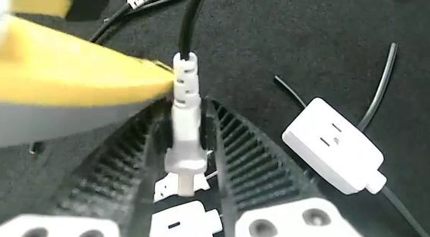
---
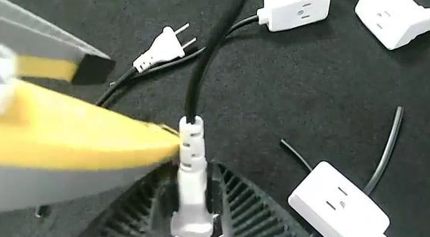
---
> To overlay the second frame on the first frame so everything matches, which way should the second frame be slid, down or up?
up
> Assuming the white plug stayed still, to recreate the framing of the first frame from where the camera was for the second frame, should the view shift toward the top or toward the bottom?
toward the bottom
